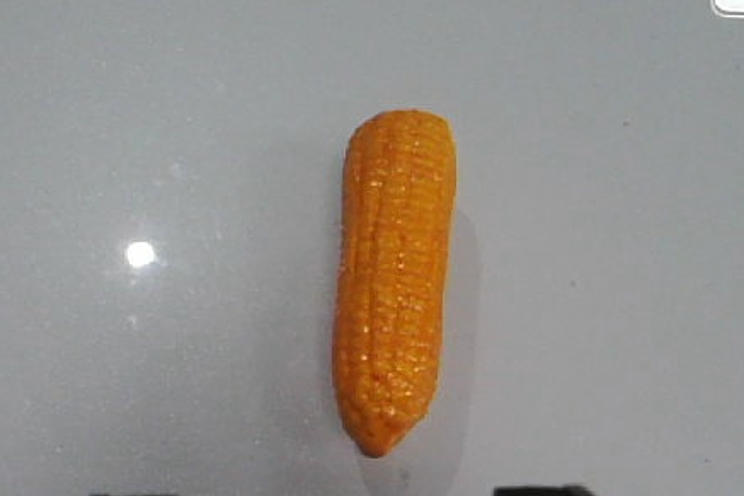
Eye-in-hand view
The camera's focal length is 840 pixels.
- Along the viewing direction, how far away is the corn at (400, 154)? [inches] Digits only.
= 12.2
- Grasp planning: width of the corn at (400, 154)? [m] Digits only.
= 0.037
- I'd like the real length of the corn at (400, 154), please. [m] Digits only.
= 0.131
